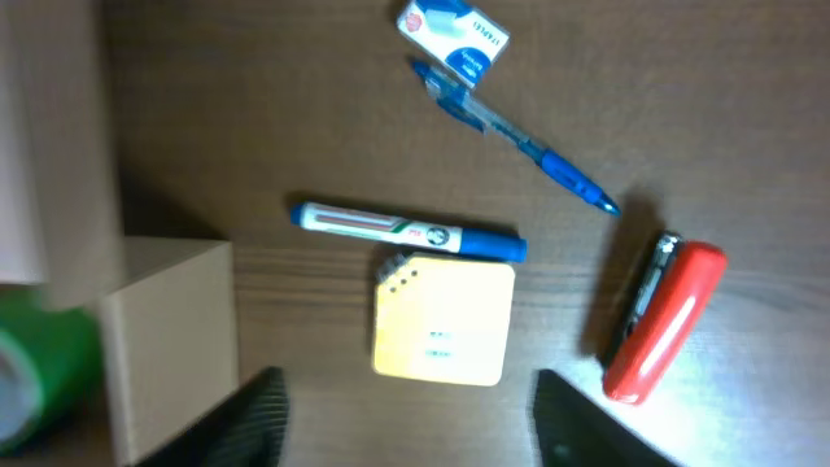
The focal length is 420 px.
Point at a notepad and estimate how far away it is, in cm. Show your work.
Pixel: (442, 296)
Endpoints: (375, 311), (507, 326)
Apparent size = sqrt((507 - 375)^2 + (326 - 311)^2) = 133 px
Physical size: about 8.0 cm
Depth = focal length * physical size / apparent size = 420 * 8.0 / 133 = 25.3 cm
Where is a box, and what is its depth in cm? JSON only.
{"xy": [442, 25], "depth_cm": 22.0}
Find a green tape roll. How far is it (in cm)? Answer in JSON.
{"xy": [49, 343], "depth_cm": 24.5}
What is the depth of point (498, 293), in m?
0.247
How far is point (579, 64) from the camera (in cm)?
23.4
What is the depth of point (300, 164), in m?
0.255
